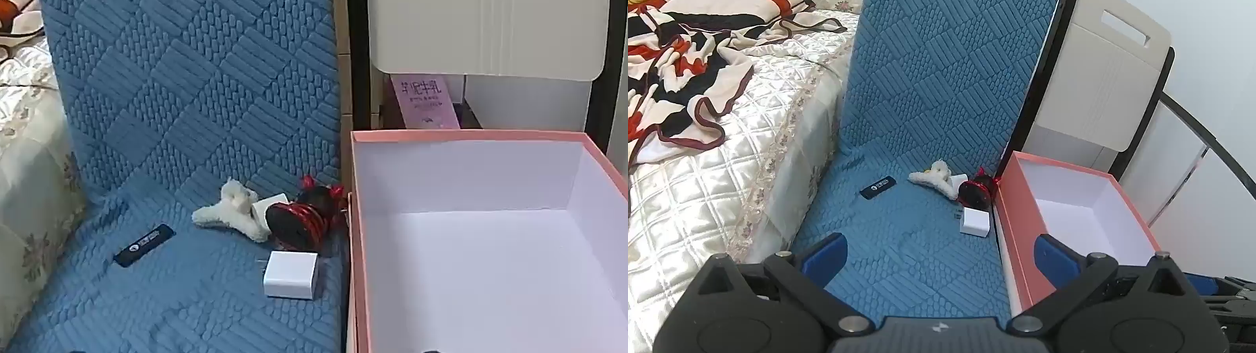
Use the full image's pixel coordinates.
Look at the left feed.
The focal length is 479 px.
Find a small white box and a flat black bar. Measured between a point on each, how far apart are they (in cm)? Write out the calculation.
Small white box: at (292, 275), depth: about 51.3 cm
Flat black bar: at (143, 245), depth: about 62.4 cm
Difference in the image plane: about 18.8 cm
Depth difference = 62.4 - 51.3 = 11.1 cm
Distance = sqrt(difference in the image plane^2 + depth difference^2) = sqrt(18.8^2 + 11.1^2) = 21.8 cm
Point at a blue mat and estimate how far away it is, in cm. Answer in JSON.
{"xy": [180, 332], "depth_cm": 50.3}
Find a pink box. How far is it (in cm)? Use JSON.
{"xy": [527, 252], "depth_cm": 51.5}
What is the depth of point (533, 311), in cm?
44.6
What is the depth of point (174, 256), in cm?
61.1
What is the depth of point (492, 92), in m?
1.044
